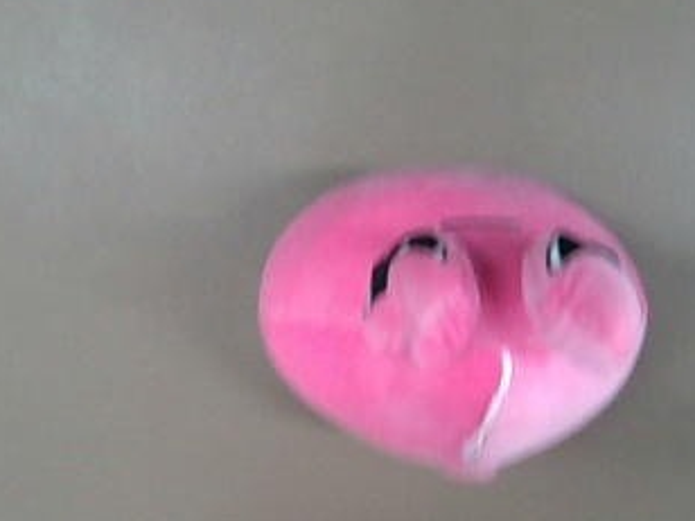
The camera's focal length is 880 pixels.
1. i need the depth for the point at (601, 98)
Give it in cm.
50.2 cm
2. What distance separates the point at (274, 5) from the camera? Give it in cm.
49.5 cm
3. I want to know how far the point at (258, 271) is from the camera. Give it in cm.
51.3 cm
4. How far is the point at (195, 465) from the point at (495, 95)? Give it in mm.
281 mm
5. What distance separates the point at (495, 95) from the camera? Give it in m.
0.502 m
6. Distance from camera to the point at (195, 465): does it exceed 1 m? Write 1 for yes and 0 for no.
0
